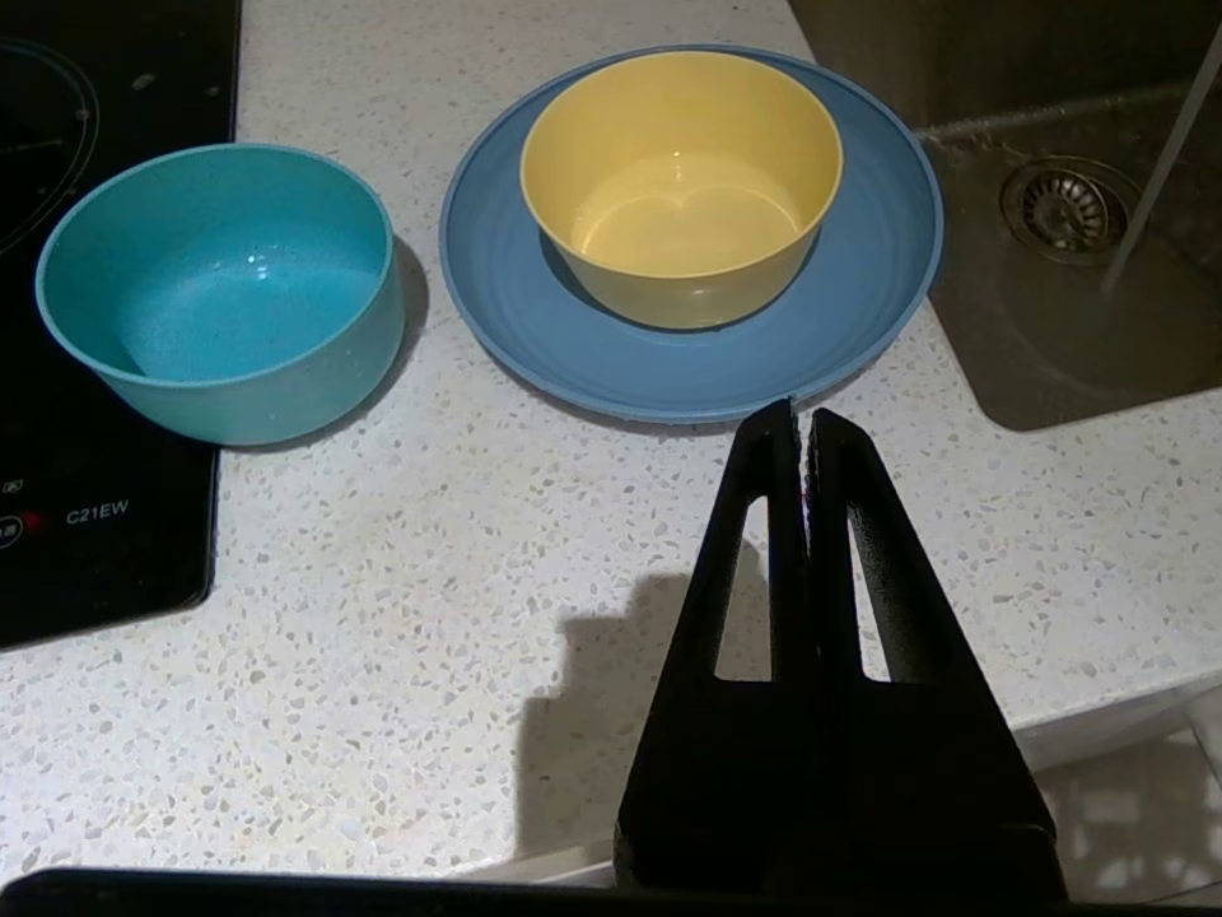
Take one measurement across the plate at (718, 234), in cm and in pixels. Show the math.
Actual size ≈ 20.1 cm
Endpoints: (441, 234), (941, 234)
Apparent size = 941 − 441 = 500 px
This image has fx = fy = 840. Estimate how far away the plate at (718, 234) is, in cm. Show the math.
Depth = focal length × actual size / apparent size = 840 × 20.1 / 500 = 33.8 cm
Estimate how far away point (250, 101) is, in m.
0.421
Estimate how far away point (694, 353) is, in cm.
34.0
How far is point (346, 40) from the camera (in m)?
0.444
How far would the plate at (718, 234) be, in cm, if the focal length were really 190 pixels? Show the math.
Depth = focal length × actual size / apparent size = 190 × 20.1 / 500 = 7.6 cm
